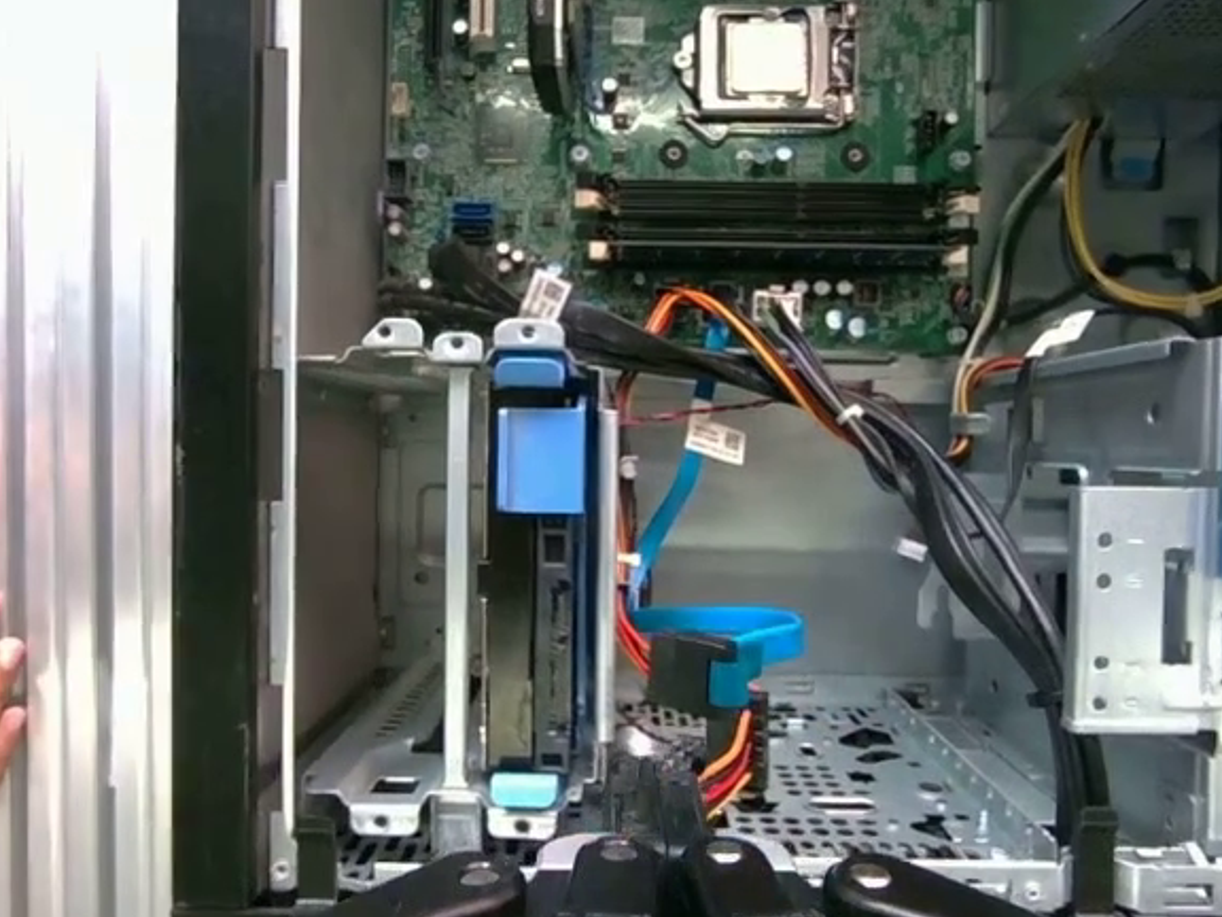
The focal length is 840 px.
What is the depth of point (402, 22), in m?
0.347
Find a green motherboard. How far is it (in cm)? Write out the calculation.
Location: (705, 183)
Edges: (391, 149), (974, 149)
Size in the image = 974 − 391 = 583 px
True size ≈ 24.1 cm
Distance from the camera = focal length × true size ÷ size in the image = 840 × 24.1 ÷ 583 = 34.7 cm
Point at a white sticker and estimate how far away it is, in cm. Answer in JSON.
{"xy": [711, 438], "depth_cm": 30.9}
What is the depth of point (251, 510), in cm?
19.6
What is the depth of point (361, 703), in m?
0.318
